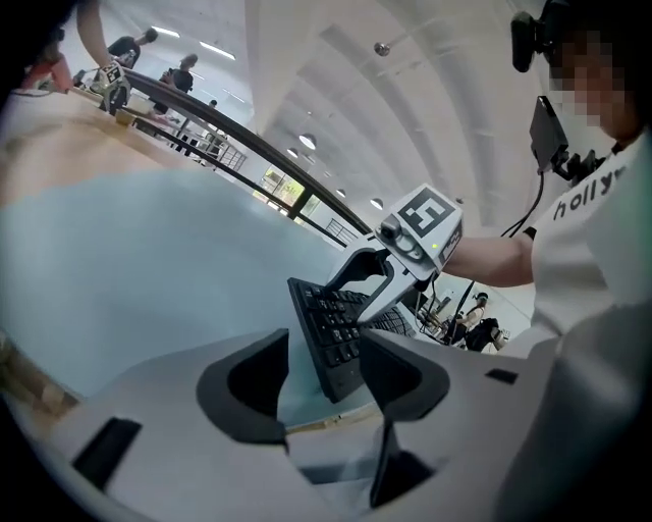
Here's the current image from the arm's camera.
| depth to the point at column 203, row 342 | 0.10m |
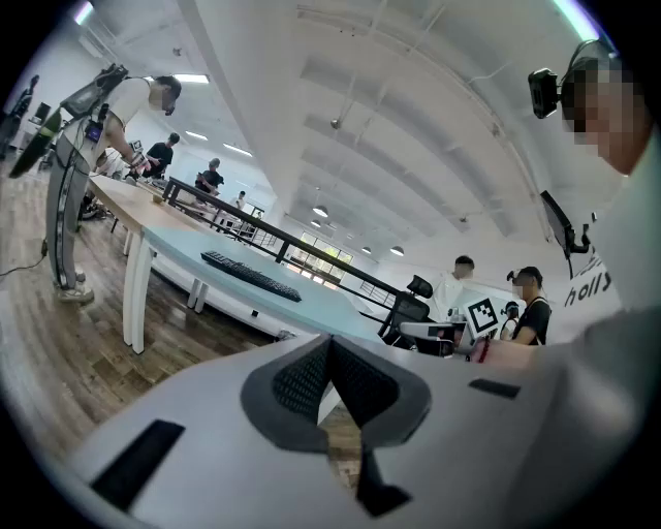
| depth to the keyboard at column 250, row 276 | 0.60m |
